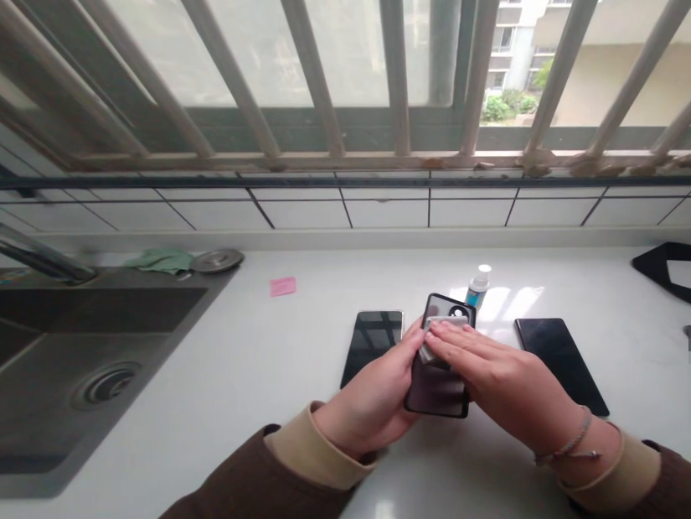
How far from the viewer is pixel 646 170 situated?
0.318 metres

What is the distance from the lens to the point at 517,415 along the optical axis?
0.181 meters

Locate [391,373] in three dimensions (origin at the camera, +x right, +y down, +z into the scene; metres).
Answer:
(0.039, 0.133, 0.226)

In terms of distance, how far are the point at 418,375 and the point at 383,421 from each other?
0.062 metres

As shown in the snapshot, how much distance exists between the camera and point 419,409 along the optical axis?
0.774 feet

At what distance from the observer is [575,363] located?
26.8cm

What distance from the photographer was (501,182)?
0.394 m

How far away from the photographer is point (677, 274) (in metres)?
0.310

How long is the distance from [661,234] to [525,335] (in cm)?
41.3

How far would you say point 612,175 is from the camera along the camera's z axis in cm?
33.6

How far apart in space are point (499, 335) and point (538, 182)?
0.333 m

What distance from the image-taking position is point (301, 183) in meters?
0.484

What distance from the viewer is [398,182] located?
0.441m

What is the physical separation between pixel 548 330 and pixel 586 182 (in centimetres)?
32.8

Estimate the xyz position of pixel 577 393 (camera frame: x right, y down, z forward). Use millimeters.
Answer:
(266, 211, 243)

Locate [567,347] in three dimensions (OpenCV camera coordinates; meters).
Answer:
(0.292, 0.158, 0.286)

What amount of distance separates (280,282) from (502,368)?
0.408 m
